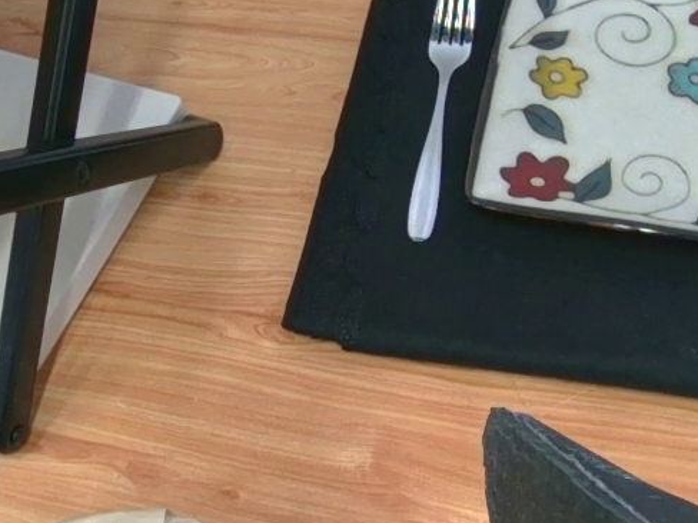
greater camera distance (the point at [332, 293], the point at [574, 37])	The point at [574, 37].
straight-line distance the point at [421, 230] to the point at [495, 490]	40.0 centimetres.
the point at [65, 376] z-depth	50.5 centimetres.
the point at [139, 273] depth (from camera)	54.0 centimetres.
